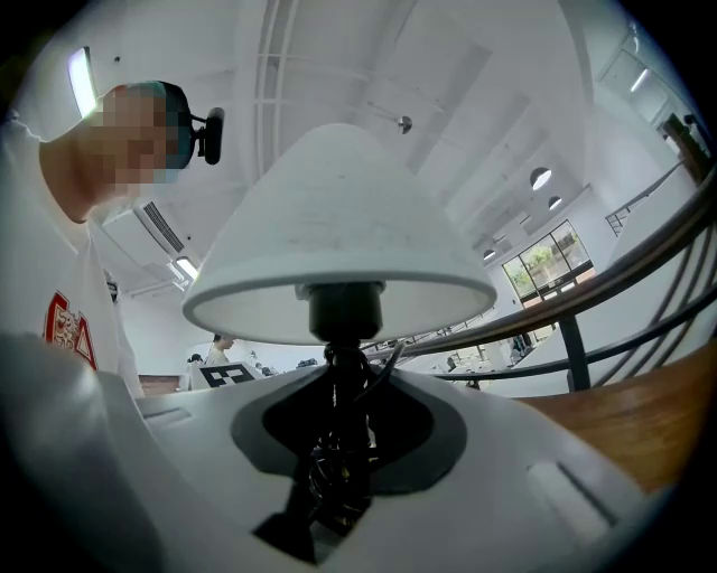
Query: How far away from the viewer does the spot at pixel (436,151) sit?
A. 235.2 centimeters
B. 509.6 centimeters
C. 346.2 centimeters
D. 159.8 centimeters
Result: A
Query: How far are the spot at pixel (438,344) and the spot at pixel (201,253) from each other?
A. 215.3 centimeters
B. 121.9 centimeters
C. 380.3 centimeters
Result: C
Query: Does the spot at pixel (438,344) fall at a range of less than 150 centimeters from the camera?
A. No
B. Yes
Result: B
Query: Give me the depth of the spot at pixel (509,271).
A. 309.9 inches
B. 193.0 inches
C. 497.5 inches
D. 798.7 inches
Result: B
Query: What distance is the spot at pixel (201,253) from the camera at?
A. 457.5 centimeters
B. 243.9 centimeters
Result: B
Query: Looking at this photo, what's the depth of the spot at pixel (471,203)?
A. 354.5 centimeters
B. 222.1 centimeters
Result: A
